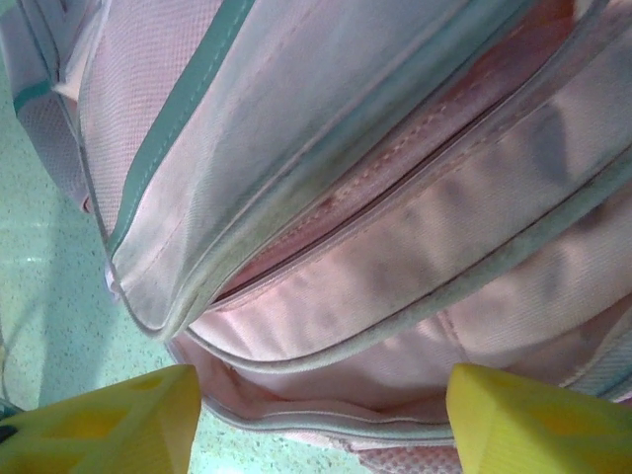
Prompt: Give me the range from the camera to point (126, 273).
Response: 0.157 m.

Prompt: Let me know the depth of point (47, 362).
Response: 0.406 m.

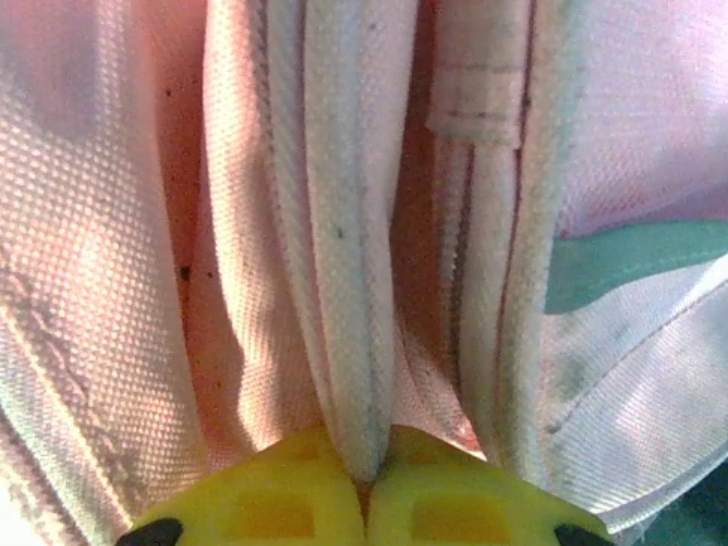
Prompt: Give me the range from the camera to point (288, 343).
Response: 0.082 m.

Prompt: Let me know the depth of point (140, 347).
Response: 0.077 m.

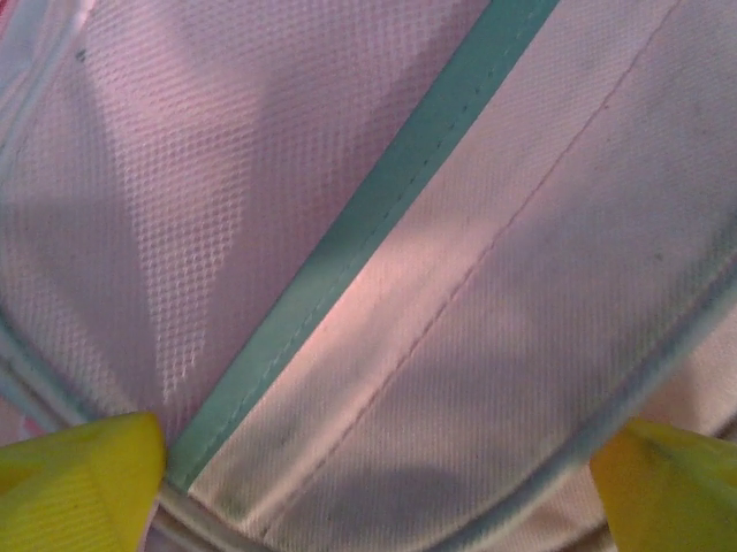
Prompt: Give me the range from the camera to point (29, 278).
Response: 0.100 m.

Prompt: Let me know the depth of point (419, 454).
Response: 0.094 m.

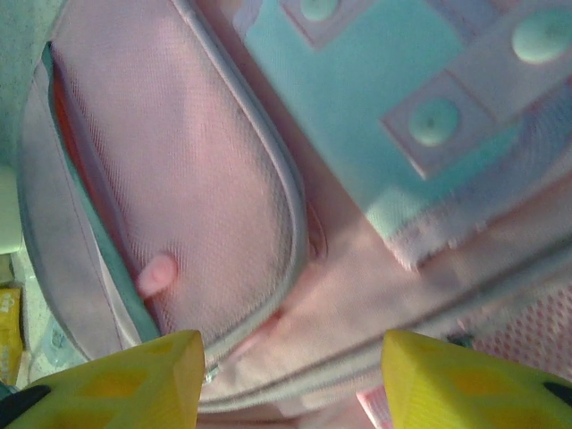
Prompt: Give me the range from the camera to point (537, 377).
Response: 0.064 m.

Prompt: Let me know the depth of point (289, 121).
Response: 0.125 m.

